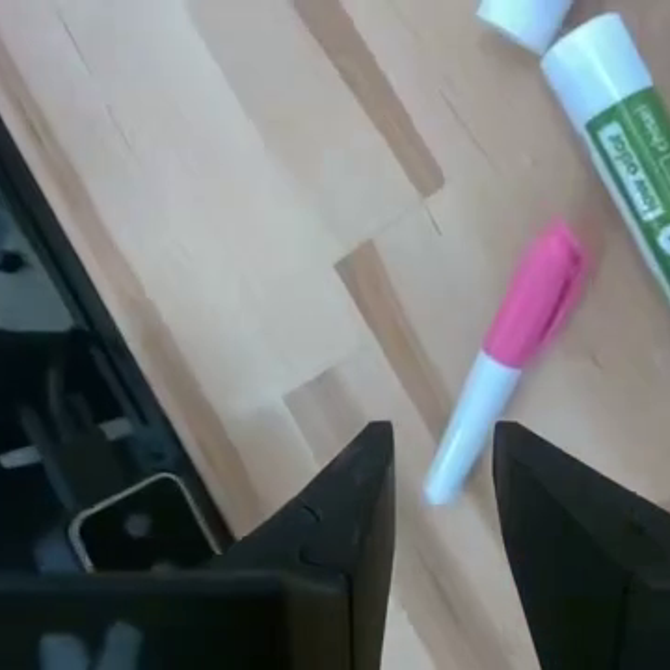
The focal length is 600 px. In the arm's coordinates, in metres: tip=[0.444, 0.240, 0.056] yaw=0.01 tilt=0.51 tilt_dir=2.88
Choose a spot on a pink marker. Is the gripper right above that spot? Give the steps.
Pink marker: at (546, 285)
Spot straight below the gripper: (525, 369)
Offset right in the picture ≈ 0.004 m
Offset up in the picture ≈ 0.022 m
Picture right, in the arm's axes = (cos(yaw), sin(yaw)) = (cos(0.01), sin(0.01)) = (1.000, 0.010)
Picture up, in the arm's axes = (-sin(yaw), cos(yaw)) = (-0.010, 1.000)
Move = offset right · picture right + offset up · picture up = 0.004 · (1.000, 0.010) + 0.022 · (-0.010, 1.000) = (0.004, 0.022) m
Goal = tip + move = (0.444, 0.240) + (0.004, 0.022) = (0.448, 0.262) m
Length of the move = √(0.004² + 0.022²) = 0.022 m
Lined up (within 0.02 m)? 0.022 ≥ 0.02, so no
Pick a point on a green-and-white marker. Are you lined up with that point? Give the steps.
Green-and-white marker: at (596, 71)
Spot straight below the gripper: (525, 369)
Offset right in the picture ≈ 0.015 m
Offset up in the picture ≈ 0.068 m
Picture right, in the arm's axes = (cos(yaw), sin(yaw)) = (cos(0.01), sin(0.01)) = (1.000, 0.010)
Picture up, in the arm's axes = (-sin(yaw), cos(yaw)) = (-0.010, 1.000)
Move = offset right · picture right + offset up · picture up = 0.015 · (1.000, 0.010) + 0.068 · (-0.010, 1.000) = (0.014, 0.068) m
Goal = tip + move = (0.444, 0.240) + (0.014, 0.068) = (0.458, 0.308) m
Length of the move = √(0.014² + 0.068²) = 0.069 m
Lined up (within 0.02 m)? 0.069 ≥ 0.02, so no
